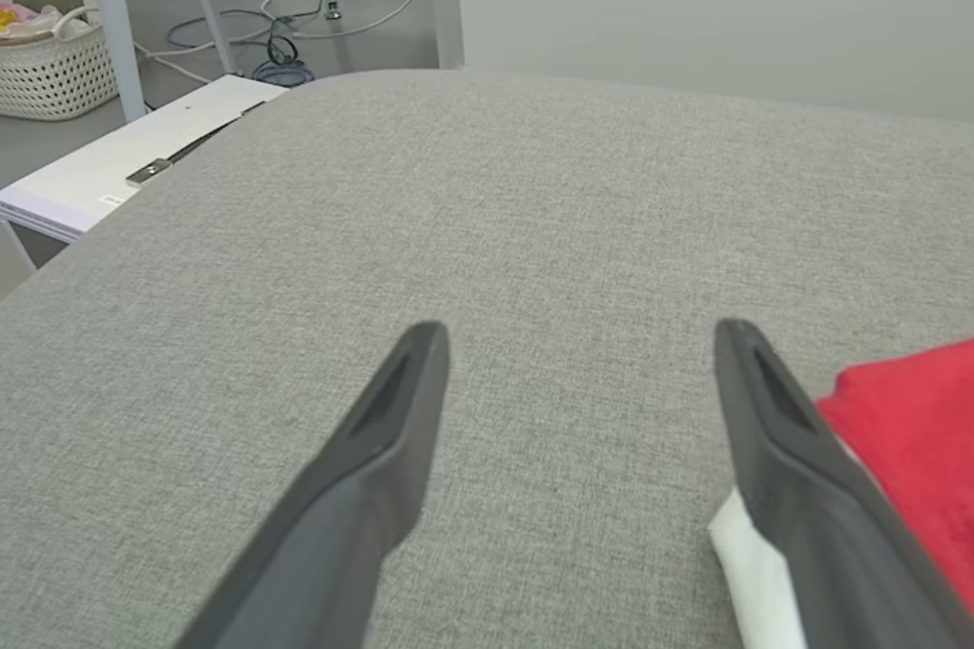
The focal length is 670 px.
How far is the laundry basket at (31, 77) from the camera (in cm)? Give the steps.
Physical size ≈ 13.0 cm
Endpoints: (18, 37), (45, 120)
Apparent size = √((45 − 18)² + (120 − 37)²) = 87 px
Depth = focal length × physical size / apparent size = 670 × 13.0 / 87 = 100.1 cm
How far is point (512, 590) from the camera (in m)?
0.177
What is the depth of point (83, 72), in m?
1.116
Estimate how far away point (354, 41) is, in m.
1.461
